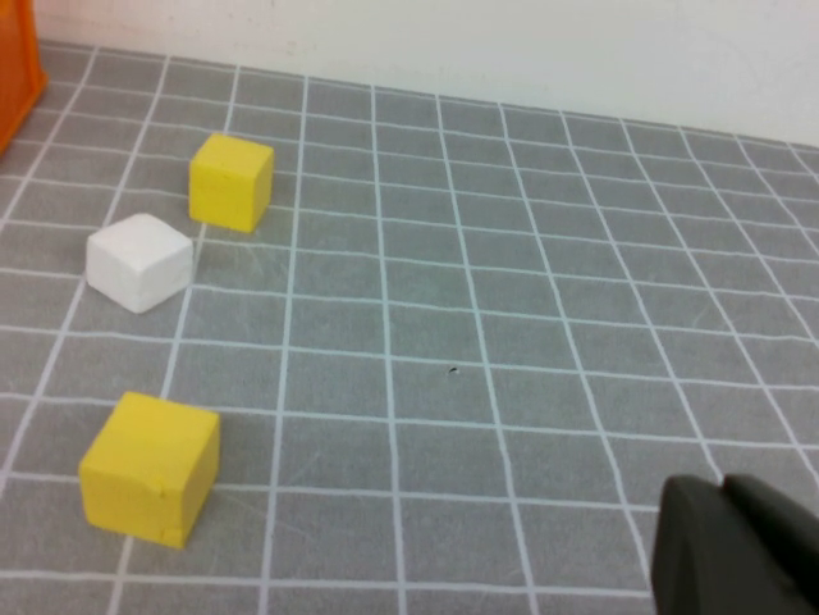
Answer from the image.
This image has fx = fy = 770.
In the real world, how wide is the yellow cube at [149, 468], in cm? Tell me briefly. The breadth of the yellow cube at [149, 468] is about 4.7 cm.
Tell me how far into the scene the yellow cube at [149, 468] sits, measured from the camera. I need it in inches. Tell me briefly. The distance between the lens and the yellow cube at [149, 468] is 10.3 in.
